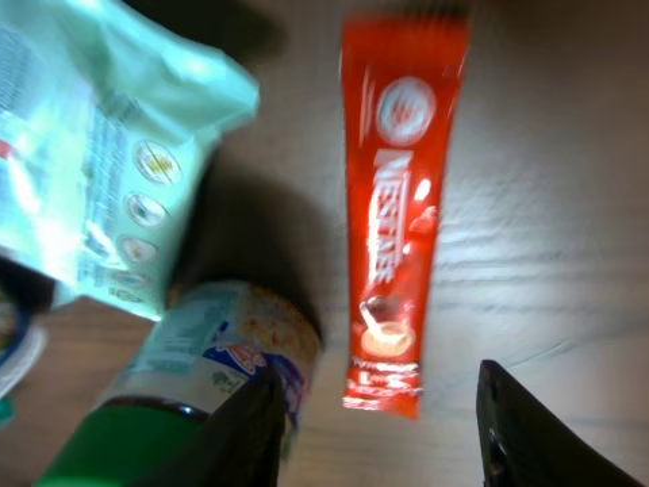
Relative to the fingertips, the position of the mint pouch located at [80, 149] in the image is higher.
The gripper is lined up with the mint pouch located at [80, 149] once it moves 8.1 cm left and 4.4 cm up.
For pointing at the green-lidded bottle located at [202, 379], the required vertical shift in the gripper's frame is down.
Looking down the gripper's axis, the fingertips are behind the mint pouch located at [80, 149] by 4.7 cm.
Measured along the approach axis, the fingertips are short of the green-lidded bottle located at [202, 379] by 3.0 cm.
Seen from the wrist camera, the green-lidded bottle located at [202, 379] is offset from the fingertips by 5.1 cm left.
